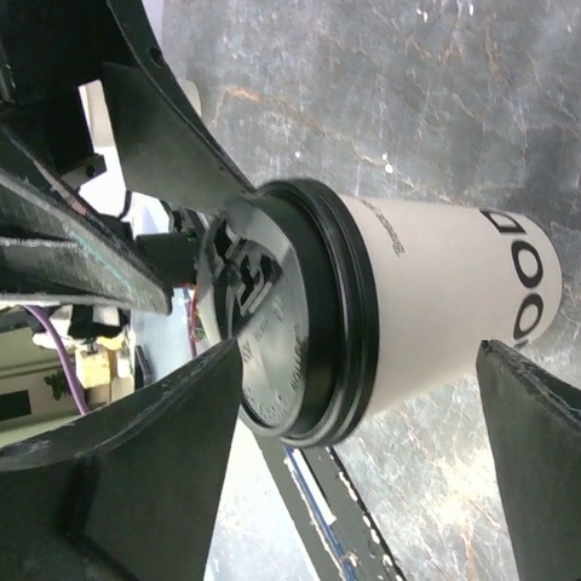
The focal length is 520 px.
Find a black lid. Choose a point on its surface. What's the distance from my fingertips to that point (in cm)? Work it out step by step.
Where the fingertips would meet: pixel (358, 351), depth ≈ 15.0 cm
Black lid: pixel (286, 283), depth ≈ 14.5 cm
Forward = object depth - fingertip depth = 14.5 - 15.0 = -0.5 cm
Right of the fingertips ≈ -2.0 cm
Down from the fingertips ≈ -1.9 cm
Distance = sqrt(forward^2 + right^2 + down^2) = sqrt((-0.5)^2 + (-2.0)^2 + (-1.9)^2) = 2.8 cm
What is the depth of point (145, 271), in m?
0.175
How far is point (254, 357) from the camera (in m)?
0.171
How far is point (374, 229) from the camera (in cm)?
14.9
